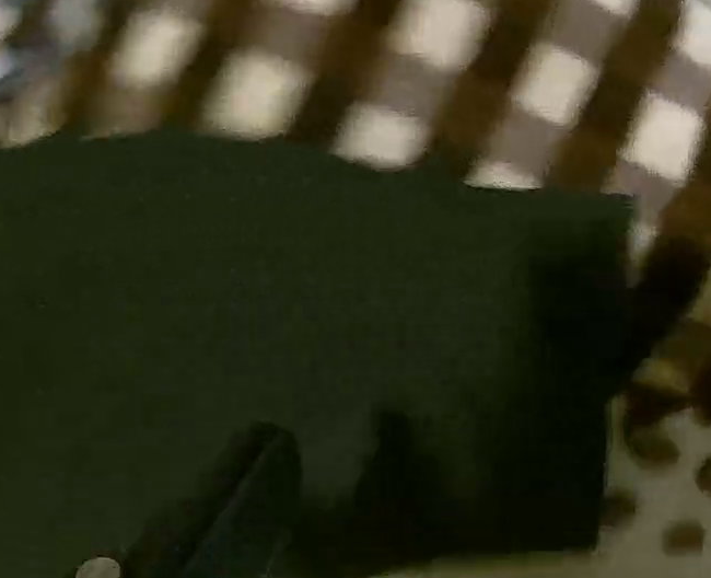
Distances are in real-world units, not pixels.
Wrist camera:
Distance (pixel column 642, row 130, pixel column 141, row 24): 12.8 centimeters.
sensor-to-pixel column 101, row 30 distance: 15.8 centimeters.
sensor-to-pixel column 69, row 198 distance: 16.7 centimeters.
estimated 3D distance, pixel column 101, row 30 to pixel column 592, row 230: 13.5 centimeters.
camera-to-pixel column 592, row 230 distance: 15.5 centimeters.
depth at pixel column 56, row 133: 16.8 centimeters.
